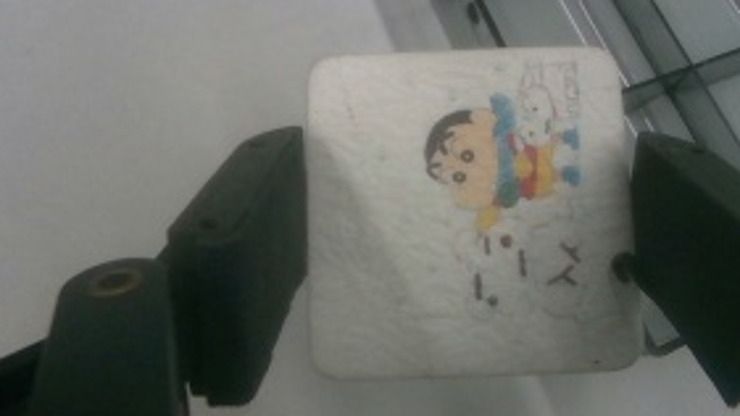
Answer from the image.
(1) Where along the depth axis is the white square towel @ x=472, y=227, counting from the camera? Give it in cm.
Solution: 8.5 cm.
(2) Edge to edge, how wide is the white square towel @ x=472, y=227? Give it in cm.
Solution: 4.8 cm.
